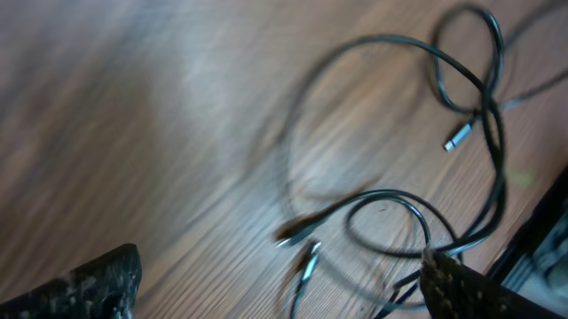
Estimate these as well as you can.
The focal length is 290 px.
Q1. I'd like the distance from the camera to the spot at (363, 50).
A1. 19.6cm

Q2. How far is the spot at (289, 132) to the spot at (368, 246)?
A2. 13.7cm

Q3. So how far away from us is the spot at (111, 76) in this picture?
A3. 13.9cm

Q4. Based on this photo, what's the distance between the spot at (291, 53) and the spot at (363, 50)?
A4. 5.5cm

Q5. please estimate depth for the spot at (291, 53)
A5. 17.4cm

